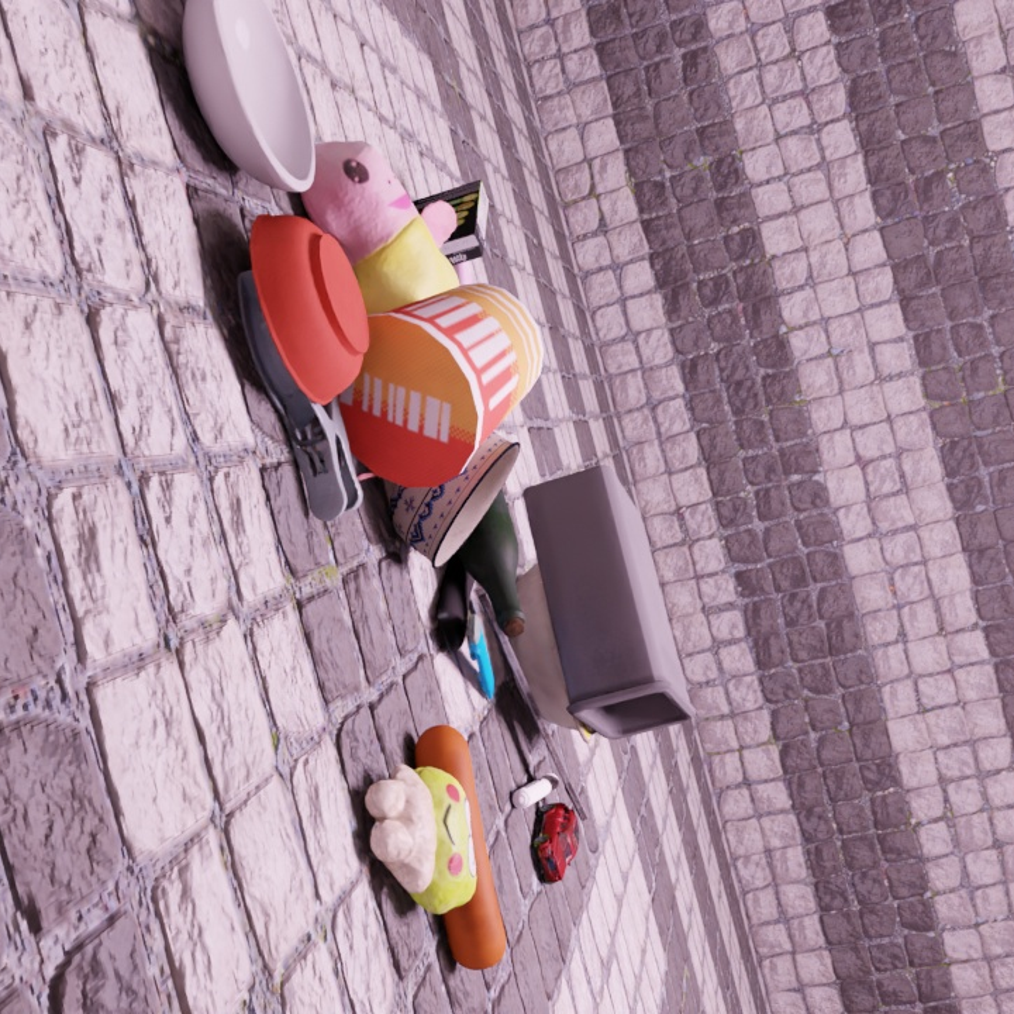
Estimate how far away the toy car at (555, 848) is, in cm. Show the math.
Opposite edges: (564, 803), (546, 883)
Actual span ≈ 7.5 cm
Apparent span = √((564 − 546)² + (883 − 803)²) = 82 px
Focal length ≈ 1290 px
Distance = focal length × actual span / apparent span = 1290 × 7.5 / 82 = 118.0 cm
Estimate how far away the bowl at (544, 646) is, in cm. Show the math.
Opposite edges: (521, 574), (564, 728)
Actual span ≈ 16.3 cm
Apparent span = √((564 − 521)² + (728 − 574)²) = 160 px
Distance = focal length × actual span / apparent span = 1290 × 16.3 / 160 = 131.4 cm
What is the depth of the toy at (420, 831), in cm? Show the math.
Opposite edges: (429, 766), (429, 913)
Actual span ≈ 9.1 cm
Apparent span = 913 − 766 = 147 px
Distance = focal length × actual span / apparent span = 1290 × 9.1 / 147 = 79.9 cm
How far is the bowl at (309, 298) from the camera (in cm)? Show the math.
Opposite edges: (262, 214), (329, 402)
Actual span ≈ 12.3 cm
Apparent span = √((329 − 262)² + (402 − 214)²) = 200 px
Distance = focal length × actual span / apparent span = 1290 × 12.3 / 200 = 79.3 cm
